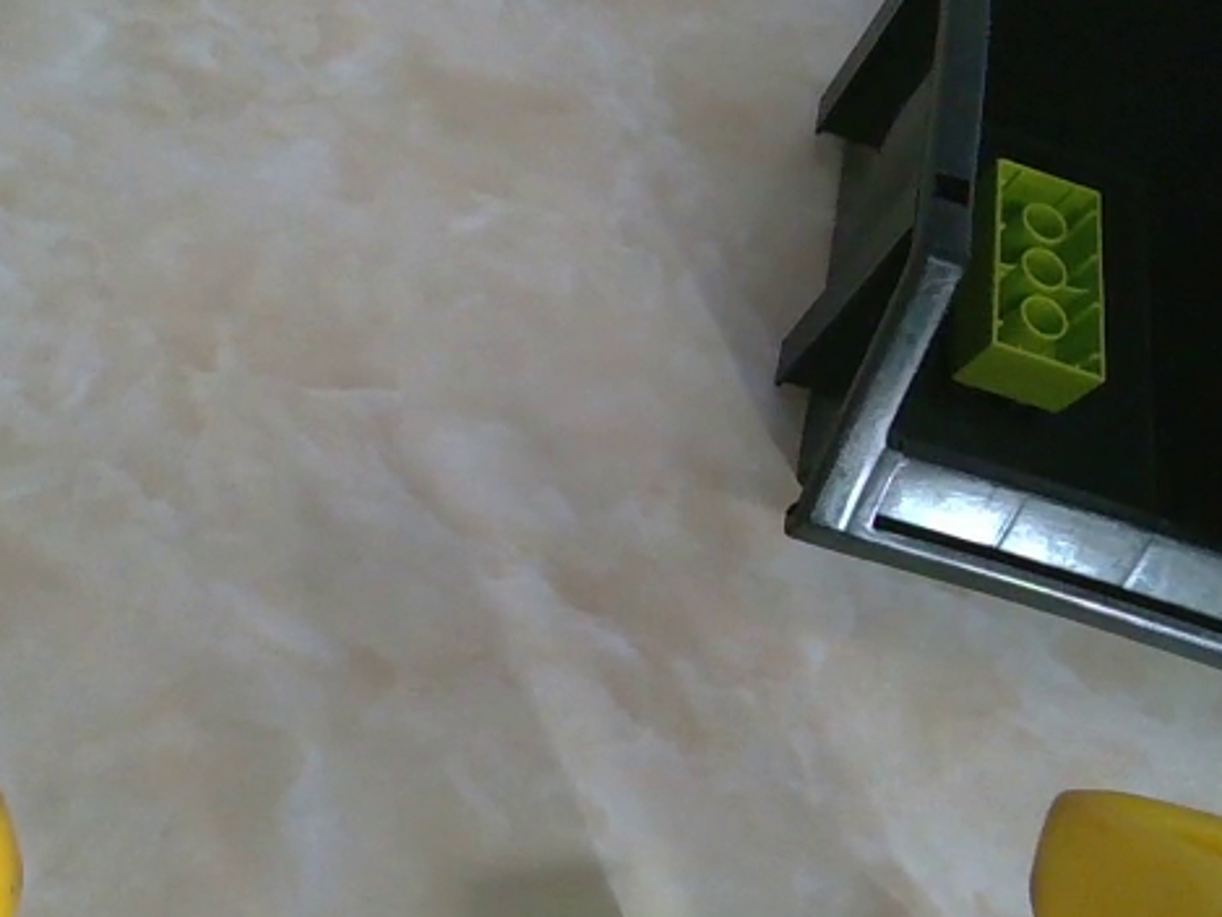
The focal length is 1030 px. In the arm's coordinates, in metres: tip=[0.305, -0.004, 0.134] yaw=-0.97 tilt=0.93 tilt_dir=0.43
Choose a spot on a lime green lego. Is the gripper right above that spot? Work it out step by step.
Lime green lego: at (1030, 300)
Spot straight below the gripper: (386, 905)
Offset right in the picture ~ 0.153 m
Offset up in the picture ~ 0.144 m
Picture right, in the arm's axes = (cos(yaw), sin(yaw)) = (cos(-0.97), sin(-0.97)) = (0.565, -0.825)
Picture up, in the arm's axes = (-sin(yaw), cos(yaw)) = (0.825, 0.565)
Move = offset right * picture right + offset up * picture up = 0.153 * (0.565, -0.825) + 0.144 * (0.825, 0.565) = (0.205, -0.045) m
Goal = tip + move = (0.305, -0.004) + (0.205, -0.045) = (0.510, -0.049) m
Distance to move = sqrt(0.205**2 + (-0.045)**2) = 0.210 m
Lined up (within 0.02 m)? 0.210 >= 0.02, so no
